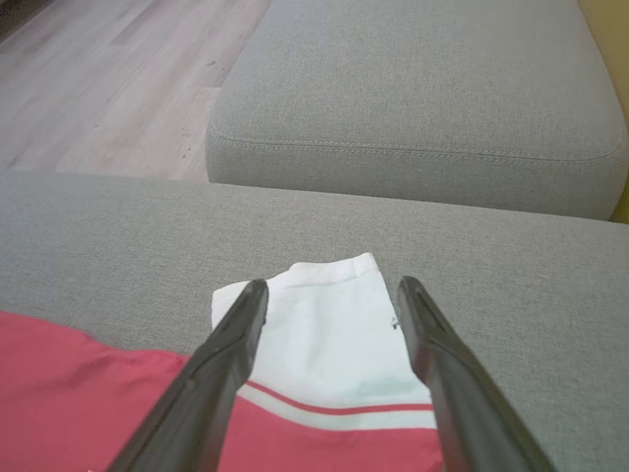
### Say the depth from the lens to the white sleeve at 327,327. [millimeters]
Its depth is about 214 mm.

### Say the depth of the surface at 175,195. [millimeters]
Its depth is about 352 mm.

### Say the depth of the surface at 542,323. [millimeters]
Its depth is about 210 mm.

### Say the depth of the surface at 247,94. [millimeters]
Its depth is about 456 mm.

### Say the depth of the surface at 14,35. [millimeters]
Its depth is about 1699 mm.

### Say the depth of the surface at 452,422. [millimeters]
Its depth is about 61 mm.

